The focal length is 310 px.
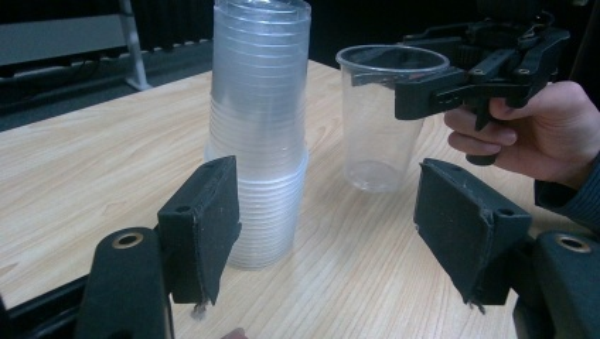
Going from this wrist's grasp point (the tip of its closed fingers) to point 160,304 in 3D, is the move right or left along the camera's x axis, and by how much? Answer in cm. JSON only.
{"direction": "left", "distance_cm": 3.4}

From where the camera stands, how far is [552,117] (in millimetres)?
219

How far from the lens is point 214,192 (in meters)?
0.081

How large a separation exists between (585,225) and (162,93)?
52.6 centimetres

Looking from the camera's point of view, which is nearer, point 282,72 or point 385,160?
point 282,72

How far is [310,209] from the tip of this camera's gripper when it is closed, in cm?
19.2

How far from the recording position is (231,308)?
21.5 cm

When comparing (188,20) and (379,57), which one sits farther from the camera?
(188,20)

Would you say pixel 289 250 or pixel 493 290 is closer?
pixel 493 290

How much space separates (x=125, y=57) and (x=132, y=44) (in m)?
0.582

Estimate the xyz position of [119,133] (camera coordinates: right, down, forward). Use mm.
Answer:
(-216, -44, 366)

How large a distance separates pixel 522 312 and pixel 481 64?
0.164 metres

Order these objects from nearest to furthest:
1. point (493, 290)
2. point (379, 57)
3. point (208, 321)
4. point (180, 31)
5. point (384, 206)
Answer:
point (493, 290)
point (208, 321)
point (379, 57)
point (384, 206)
point (180, 31)

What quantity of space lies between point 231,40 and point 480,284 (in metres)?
0.143

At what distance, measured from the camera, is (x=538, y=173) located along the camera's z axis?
10.15 inches

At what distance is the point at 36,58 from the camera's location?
132.4cm

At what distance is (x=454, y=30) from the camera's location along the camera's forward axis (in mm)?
244

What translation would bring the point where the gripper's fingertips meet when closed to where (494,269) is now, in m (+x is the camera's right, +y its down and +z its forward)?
(0.037, 0.017, -0.040)

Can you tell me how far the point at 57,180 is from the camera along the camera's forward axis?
0.960 feet

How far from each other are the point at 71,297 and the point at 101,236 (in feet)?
0.734

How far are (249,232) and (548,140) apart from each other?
23.8cm

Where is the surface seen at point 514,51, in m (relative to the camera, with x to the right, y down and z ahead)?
(0.136, -0.075, 0.193)

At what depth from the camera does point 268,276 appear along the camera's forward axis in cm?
23.9

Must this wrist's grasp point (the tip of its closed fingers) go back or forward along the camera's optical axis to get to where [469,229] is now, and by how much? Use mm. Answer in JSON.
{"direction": "back", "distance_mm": 36}

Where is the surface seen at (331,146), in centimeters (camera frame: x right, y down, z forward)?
(4.1, -3.1, 40.0)

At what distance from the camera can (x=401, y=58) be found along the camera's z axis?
231 mm

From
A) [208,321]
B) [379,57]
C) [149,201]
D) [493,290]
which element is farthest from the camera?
[149,201]
